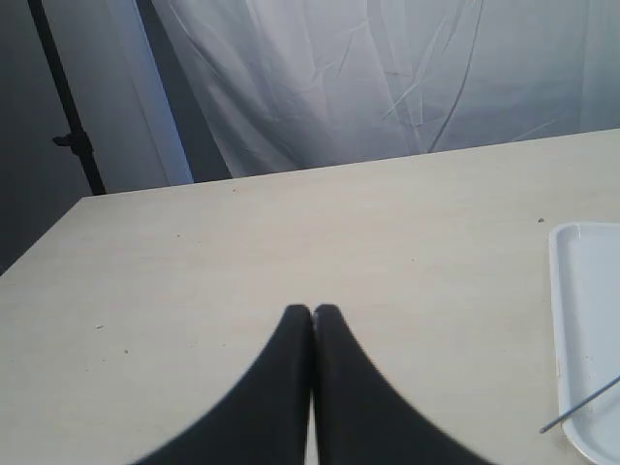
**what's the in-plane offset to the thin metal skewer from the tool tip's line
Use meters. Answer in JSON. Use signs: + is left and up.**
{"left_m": -0.154, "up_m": -0.148}

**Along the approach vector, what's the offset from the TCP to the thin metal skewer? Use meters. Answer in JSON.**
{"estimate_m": 0.130}

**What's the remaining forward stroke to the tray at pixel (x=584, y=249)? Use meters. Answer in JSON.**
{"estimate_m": 0.293}

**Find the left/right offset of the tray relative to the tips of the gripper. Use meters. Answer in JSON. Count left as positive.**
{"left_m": -0.247}

